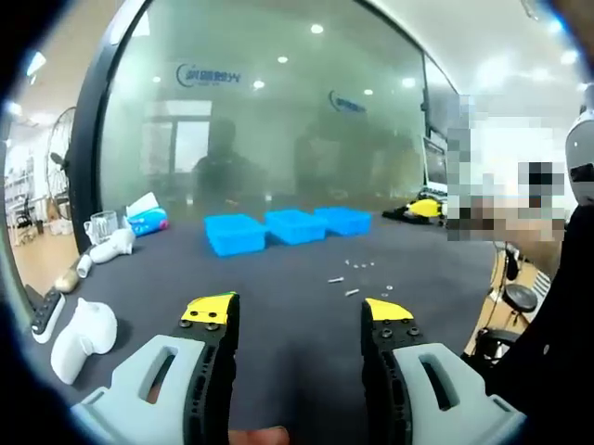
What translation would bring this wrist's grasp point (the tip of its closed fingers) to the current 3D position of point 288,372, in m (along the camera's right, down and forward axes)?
(-0.011, 0.095, 0.015)

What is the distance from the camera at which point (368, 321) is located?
8.2 cm

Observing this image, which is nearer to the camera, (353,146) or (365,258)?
(365,258)

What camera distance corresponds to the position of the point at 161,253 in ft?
1.147

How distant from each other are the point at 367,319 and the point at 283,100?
0.774m

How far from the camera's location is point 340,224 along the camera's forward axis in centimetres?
57.0

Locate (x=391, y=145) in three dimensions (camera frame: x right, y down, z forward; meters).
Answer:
(0.517, -0.414, 1.024)

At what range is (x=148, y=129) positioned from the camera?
45.3cm

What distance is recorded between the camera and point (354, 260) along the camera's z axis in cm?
39.9

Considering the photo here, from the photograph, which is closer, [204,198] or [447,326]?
[447,326]

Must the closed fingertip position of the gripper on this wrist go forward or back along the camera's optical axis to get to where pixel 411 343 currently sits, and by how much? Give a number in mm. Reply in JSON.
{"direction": "back", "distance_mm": 67}

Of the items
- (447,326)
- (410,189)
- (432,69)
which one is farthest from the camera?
(410,189)

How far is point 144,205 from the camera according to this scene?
1.434 ft

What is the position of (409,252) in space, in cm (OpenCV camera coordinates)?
(26.6, 9.3, 43.5)

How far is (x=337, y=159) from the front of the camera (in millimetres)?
856

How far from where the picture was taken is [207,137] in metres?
0.570

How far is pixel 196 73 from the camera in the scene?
47.7 centimetres

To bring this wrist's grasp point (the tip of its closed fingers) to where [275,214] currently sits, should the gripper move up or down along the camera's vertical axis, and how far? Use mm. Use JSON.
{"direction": "up", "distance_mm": 53}

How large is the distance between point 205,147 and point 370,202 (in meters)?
0.844

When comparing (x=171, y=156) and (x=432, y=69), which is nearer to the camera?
(x=171, y=156)

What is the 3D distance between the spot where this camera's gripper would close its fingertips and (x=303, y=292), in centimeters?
17.0

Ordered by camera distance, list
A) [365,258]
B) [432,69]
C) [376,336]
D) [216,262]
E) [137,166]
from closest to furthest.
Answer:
[376,336] < [216,262] < [365,258] < [137,166] < [432,69]

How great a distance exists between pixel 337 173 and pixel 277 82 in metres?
0.480

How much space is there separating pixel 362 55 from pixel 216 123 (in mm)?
879

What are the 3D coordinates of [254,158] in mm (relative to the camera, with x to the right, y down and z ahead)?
(-174, -206, 672)

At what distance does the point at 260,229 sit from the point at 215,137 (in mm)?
390

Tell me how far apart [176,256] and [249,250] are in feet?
0.540
